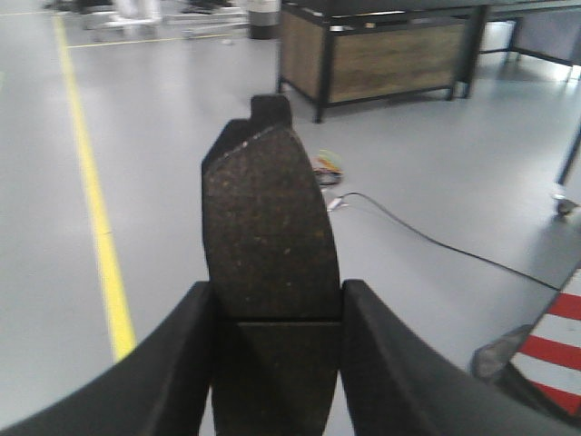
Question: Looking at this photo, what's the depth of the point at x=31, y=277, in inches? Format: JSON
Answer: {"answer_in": 61.6}

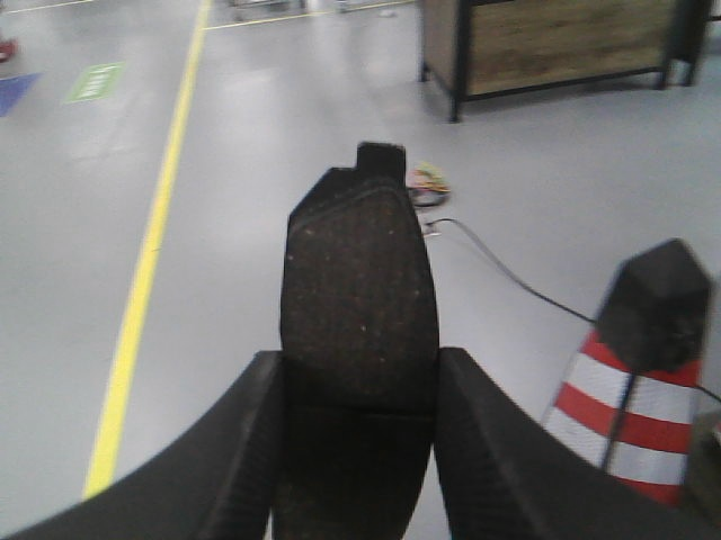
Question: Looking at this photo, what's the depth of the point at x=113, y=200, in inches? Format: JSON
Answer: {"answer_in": 91.8}

